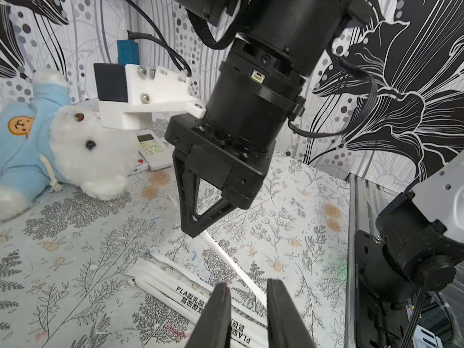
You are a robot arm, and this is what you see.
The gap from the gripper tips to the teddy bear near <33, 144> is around 14.3 inches.
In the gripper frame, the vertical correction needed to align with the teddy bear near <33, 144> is 0.8 inches down.
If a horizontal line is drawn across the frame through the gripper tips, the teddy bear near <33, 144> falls above it.
